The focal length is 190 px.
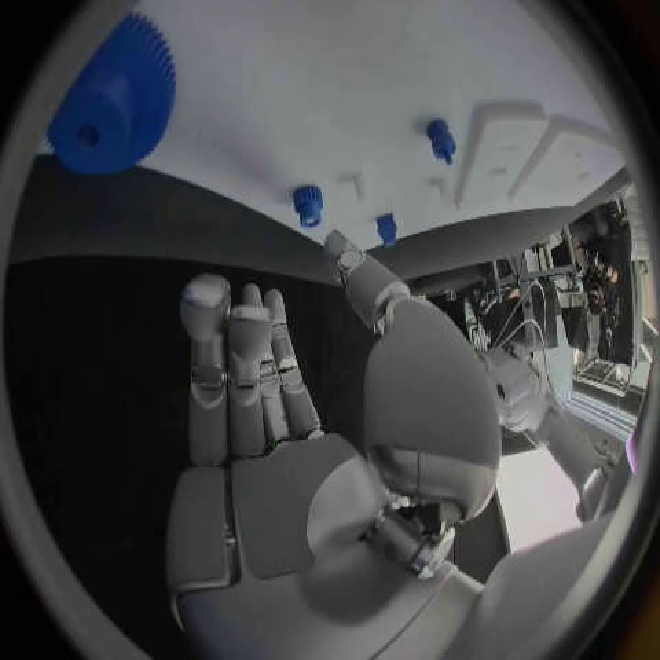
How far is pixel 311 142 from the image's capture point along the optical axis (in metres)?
0.08

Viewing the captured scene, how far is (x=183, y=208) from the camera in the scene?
108mm

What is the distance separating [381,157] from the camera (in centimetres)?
9.9

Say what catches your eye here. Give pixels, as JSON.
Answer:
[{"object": "blue gear", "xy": [117, 96]}]

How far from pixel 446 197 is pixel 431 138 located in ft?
0.30

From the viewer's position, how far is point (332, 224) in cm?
18.4

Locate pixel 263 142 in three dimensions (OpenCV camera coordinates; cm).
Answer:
(-3.3, -8.0, 7.7)

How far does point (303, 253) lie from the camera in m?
0.27

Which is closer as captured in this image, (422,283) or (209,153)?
(209,153)

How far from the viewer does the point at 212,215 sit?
13.0 centimetres

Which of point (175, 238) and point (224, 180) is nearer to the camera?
point (224, 180)

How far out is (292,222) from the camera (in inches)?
6.50

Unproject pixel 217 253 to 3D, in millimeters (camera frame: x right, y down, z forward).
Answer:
(-136, -77, 206)

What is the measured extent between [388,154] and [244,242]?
6.62 inches

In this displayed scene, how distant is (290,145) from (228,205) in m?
0.07

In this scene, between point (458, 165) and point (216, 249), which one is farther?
point (216, 249)

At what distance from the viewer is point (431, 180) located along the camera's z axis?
0.394ft

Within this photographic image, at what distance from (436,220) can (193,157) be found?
0.24m
